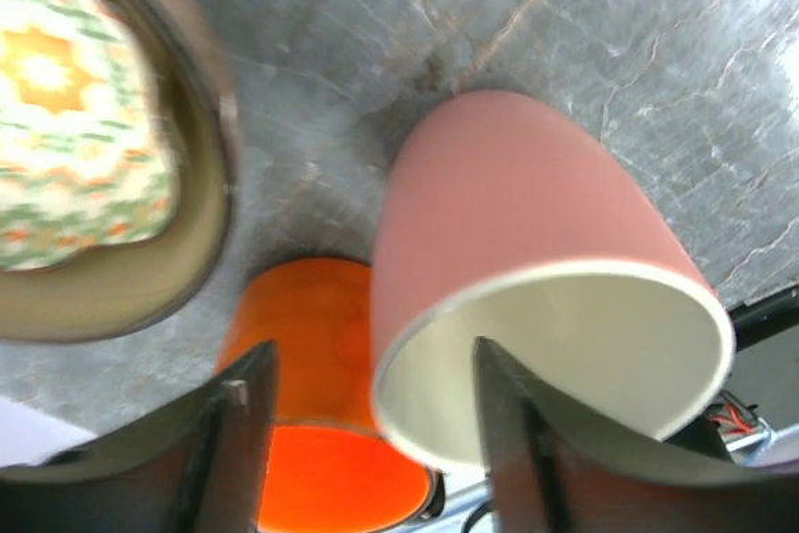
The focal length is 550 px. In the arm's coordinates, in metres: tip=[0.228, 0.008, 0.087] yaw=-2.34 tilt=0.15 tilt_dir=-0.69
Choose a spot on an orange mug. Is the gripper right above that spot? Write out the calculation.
Orange mug: pixel (336, 483)
Spot straight below the gripper: (376, 349)
Gap right in the image ≈ -0.019 m
Gap up in the image ≈ -0.109 m
Image right, in the arm's axes = (cos(yaw), sin(yaw)) = (cos(-2.34), sin(-2.34)) = (-0.696, -0.718)
Image up, in the arm's axes = (-sin(yaw), cos(yaw)) = (0.718, -0.696)
Move = gap right × image right + gap up × image up = -0.019 × (-0.696, -0.718) + (-0.109) × (0.718, -0.696) = (-0.065, 0.090) m
Target = tip + move = (0.228, 0.008) + (-0.065, 0.090) = (0.163, 0.098) m
Length of the move = √((-0.065)² + 0.090²) = 0.111 m
Lined up (within 0.02 m)? 0.111 ≥ 0.02, so no
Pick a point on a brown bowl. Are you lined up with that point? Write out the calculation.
Brown bowl: pixel (114, 292)
Spot straight below the gripper: (376, 349)
Gap right in the image ≈ -0.080 m
Gap up in the image ≈ 0.001 m
Image right, in the arm's axes = (cos(yaw), sin(yaw)) = (cos(-2.34), sin(-2.34)) = (-0.696, -0.718)
Image up, in the arm's axes = (-sin(yaw), cos(yaw)) = (0.718, -0.696)
Move = gap right × image right + gap up × image up = -0.080 × (-0.696, -0.718) + 0.001 × (0.718, -0.696) = (0.056, 0.057) m
Target = tip + move = (0.228, 0.008) + (0.056, 0.057) = (0.284, 0.065) m
Length of the move = √(0.056² + 0.057²) = 0.080 m
Lined up (within 0.02 m)? 0.080 ≥ 0.02, so no
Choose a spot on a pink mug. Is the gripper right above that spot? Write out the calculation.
Pink mug: pixel (520, 240)
Spot straight below the gripper: (376, 349)
Gap right in the image ≈ 0.029 m
Gap up in the image ≈ 0.048 m
Image right, in the arm's axes = (cos(yaw), sin(yaw)) = (cos(-2.34), sin(-2.34)) = (-0.696, -0.718)
Image up, in the arm's axes = (-sin(yaw), cos(yaw)) = (0.718, -0.696)
Move = gap right × image right + gap up × image up = 0.029 × (-0.696, -0.718) + 0.048 × (0.718, -0.696) = (0.014, -0.054) m
Target = tip + move = (0.228, 0.008) + (0.014, -0.054) = (0.242, -0.046) m
Length of the move = √(0.014² + (-0.054)²) = 0.056 m
Lined up (within 0.02 m)? 0.056 ≥ 0.02, so no
